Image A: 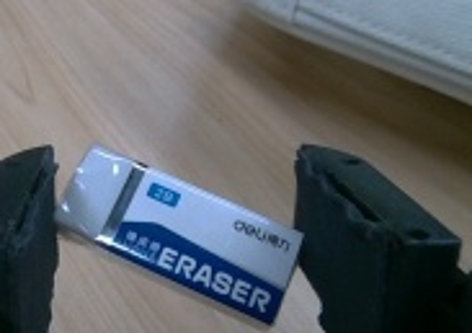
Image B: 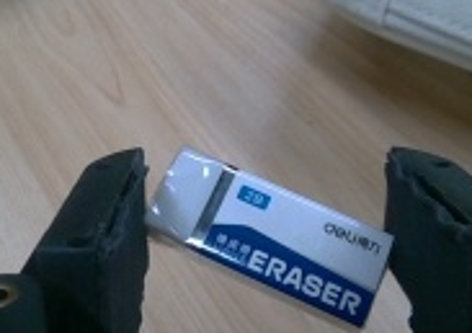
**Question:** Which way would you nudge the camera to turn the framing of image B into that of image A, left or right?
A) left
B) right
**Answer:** B

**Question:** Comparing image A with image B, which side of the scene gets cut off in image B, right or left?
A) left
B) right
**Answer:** B

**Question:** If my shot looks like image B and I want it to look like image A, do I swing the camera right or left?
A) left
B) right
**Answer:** B

